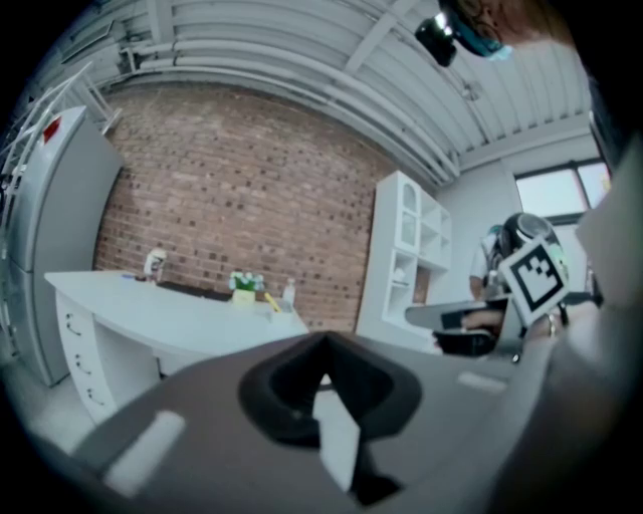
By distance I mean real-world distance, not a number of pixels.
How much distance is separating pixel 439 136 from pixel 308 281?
2.36 m

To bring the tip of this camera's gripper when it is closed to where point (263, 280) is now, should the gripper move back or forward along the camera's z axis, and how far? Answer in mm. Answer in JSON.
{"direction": "forward", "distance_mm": 813}

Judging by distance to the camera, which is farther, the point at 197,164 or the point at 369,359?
the point at 197,164

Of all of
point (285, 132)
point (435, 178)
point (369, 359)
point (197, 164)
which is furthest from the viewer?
point (435, 178)

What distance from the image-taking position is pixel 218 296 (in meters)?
0.71

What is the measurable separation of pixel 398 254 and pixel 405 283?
0.22 meters

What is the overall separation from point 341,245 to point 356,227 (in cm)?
21.7

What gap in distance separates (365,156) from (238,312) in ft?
5.41

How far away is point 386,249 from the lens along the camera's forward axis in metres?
1.04

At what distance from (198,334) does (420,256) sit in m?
1.41

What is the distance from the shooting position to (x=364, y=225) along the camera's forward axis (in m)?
1.26

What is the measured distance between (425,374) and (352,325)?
4.169ft

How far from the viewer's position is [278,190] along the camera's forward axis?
975mm

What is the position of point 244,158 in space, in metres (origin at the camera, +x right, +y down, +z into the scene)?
(-0.543, -0.695, 0.877)

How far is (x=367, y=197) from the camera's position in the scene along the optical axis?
128.4 centimetres

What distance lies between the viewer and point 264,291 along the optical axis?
3.026 feet

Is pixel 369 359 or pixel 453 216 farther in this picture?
pixel 453 216

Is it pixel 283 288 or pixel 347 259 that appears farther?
pixel 347 259

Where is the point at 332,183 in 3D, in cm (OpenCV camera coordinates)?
(7.6, -59.9, 114.3)

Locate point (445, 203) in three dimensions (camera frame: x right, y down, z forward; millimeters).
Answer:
(1650, -730, 1641)

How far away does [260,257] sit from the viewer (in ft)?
3.02

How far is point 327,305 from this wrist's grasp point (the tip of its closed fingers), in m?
1.03

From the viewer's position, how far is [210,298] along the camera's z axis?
2.185 ft

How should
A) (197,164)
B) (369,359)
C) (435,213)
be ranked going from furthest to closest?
(435,213), (197,164), (369,359)

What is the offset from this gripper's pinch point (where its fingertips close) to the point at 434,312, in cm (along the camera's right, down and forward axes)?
(12.1, 1.1, 3.6)

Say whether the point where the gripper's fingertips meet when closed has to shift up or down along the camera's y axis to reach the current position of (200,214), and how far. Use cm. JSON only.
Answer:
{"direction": "up", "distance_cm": 32.2}

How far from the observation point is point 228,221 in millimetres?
843
